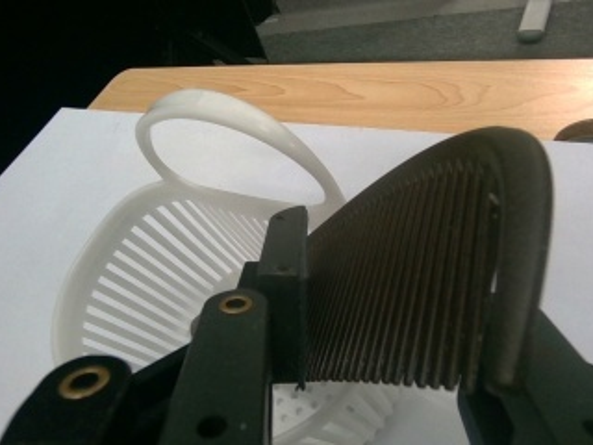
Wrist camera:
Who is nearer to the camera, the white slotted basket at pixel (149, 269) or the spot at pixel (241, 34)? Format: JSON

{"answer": "white slotted basket at pixel (149, 269)"}

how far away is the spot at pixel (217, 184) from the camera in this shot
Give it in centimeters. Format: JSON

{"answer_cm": 32.0}

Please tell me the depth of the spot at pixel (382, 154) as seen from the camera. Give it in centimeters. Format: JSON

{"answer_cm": 27.5}

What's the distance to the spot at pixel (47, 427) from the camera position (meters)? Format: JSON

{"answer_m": 0.051}

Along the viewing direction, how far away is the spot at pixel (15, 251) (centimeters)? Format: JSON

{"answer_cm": 37.0}

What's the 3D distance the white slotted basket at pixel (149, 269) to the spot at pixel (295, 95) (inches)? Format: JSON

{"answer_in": 9.3}

